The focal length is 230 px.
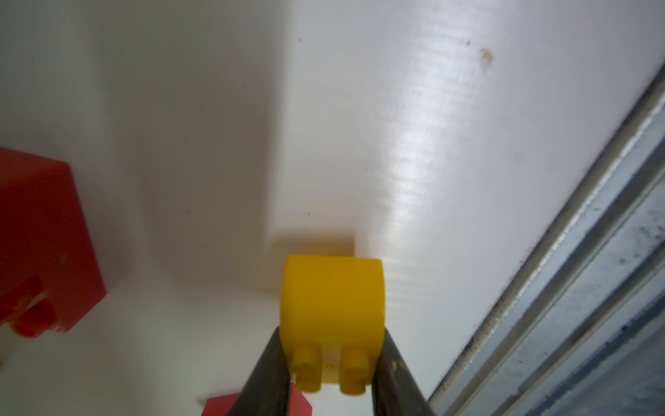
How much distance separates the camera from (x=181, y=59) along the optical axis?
66mm

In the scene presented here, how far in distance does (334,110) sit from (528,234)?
0.088 metres

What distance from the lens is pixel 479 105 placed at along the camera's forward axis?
2.77 inches

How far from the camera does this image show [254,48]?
0.064 m

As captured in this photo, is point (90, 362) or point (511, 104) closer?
point (511, 104)

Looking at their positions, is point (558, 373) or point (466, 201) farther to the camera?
point (558, 373)

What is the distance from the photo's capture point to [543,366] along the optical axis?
0.130m

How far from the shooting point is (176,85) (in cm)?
6.9

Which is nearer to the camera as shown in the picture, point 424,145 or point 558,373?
point 424,145

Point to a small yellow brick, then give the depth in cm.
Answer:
(332, 298), 7.2 cm

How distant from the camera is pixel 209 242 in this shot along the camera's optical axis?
94 millimetres

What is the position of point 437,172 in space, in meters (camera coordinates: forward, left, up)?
(0.080, -0.036, 0.012)

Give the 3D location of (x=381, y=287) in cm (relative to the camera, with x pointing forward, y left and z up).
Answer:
(7.6, -1.6, -2.4)

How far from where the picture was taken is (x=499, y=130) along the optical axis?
7.4cm

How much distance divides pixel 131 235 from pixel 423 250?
0.118m

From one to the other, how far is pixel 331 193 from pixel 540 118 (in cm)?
6.9

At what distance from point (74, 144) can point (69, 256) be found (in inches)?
1.58

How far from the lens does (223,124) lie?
0.241ft
